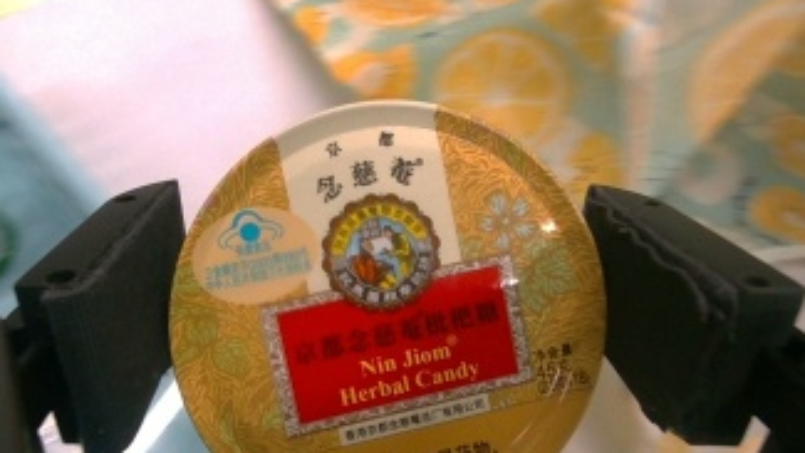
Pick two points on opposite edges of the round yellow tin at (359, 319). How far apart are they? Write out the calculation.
Actual size ≈ 6.4 cm
Edges: (172, 319), (603, 319)
Size in the image = 603 − 172 = 431 px
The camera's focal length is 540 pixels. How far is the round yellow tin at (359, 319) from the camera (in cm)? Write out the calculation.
Distance from the camera = focal length × actual size / size in the image = 540 × 6.4 / 431 = 8.0 cm
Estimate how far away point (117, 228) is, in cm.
8.3
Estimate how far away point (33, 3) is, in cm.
27.9
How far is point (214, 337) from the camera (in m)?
0.077
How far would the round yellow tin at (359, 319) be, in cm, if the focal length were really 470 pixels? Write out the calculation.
Distance from the camera = focal length × actual size / size in the image = 470 × 6.4 / 431 = 7.0 cm
